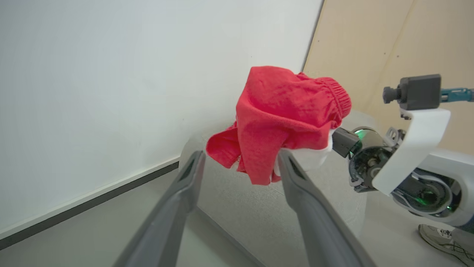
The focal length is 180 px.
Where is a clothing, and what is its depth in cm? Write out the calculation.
Location: (293, 106)
Opposite edges: (239, 99), (327, 152)
Size in the image = √((327 - 239)² + (152 - 99)²) = 103 px
True size ≈ 10.2 cm
Distance from the camera = focal length × true size / size in the image = 180 × 10.2 / 103 = 17.8 cm
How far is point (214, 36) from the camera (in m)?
0.77
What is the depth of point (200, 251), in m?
0.59
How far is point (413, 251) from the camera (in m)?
0.70
